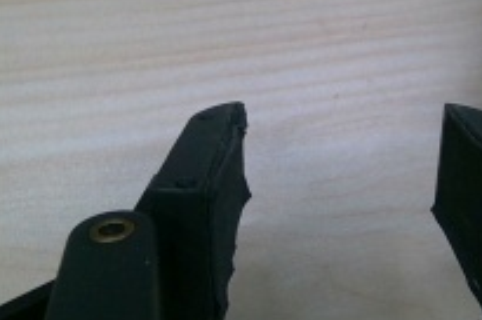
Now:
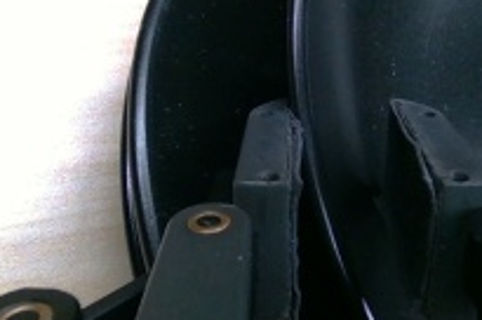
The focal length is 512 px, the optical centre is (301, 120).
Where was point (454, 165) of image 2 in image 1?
on the gripper
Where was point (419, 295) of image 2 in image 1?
on the gripper
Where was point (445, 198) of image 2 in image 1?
on the gripper
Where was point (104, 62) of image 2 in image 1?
out of view
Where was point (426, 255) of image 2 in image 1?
on the gripper
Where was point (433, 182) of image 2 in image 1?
on the gripper
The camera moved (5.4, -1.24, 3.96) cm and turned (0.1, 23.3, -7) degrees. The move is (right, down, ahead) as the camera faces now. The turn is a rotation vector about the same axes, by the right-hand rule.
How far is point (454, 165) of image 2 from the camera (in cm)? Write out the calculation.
Match in image 1: it moves with the camera, so can't triangulate
Depth: about 8.0 cm
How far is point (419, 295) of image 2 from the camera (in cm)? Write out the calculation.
Match in image 1: it moves with the camera, so can't triangulate
Depth: about 8.0 cm
